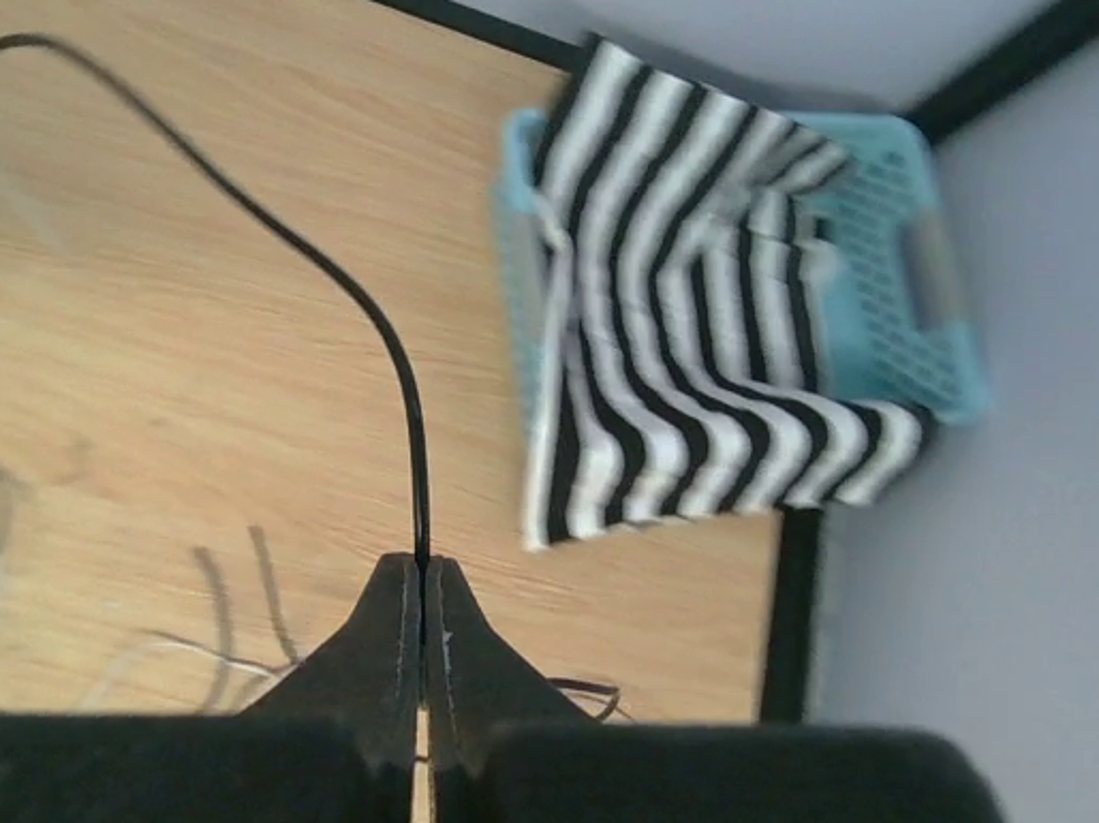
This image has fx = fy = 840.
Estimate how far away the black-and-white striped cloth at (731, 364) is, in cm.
52.4
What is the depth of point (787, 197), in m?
0.60
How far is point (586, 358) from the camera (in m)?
0.49
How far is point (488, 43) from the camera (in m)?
0.58
